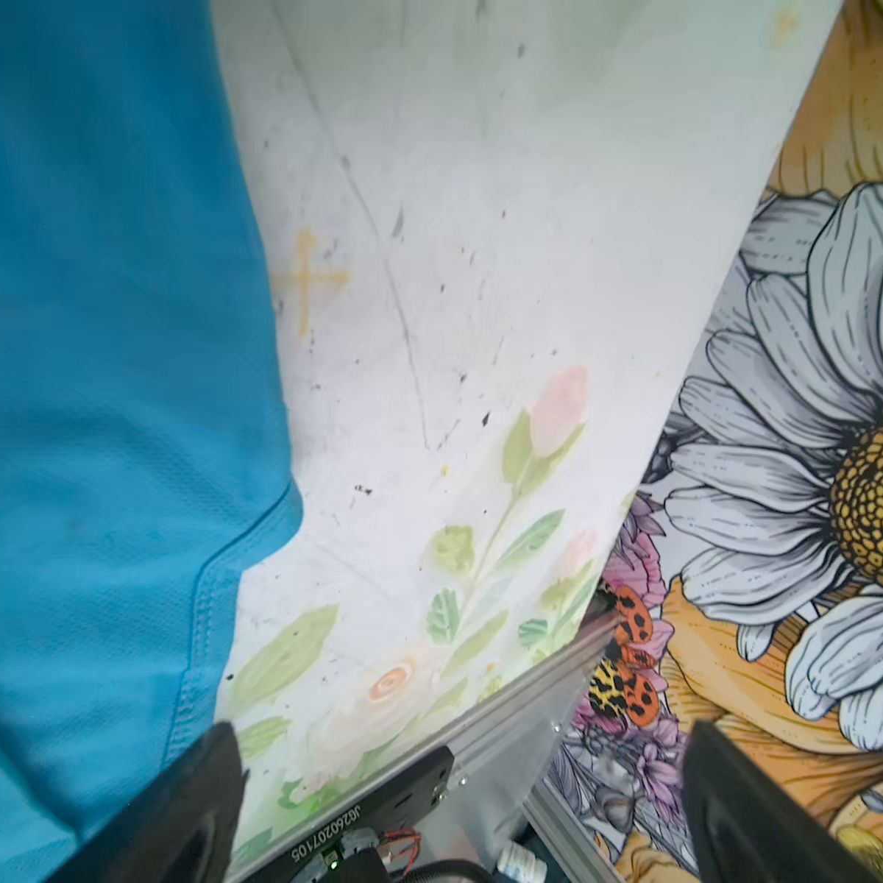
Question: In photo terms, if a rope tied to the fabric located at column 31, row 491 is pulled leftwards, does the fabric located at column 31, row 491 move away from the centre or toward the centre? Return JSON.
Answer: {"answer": "away from the centre"}

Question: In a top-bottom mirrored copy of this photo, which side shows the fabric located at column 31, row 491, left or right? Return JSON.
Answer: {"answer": "left"}

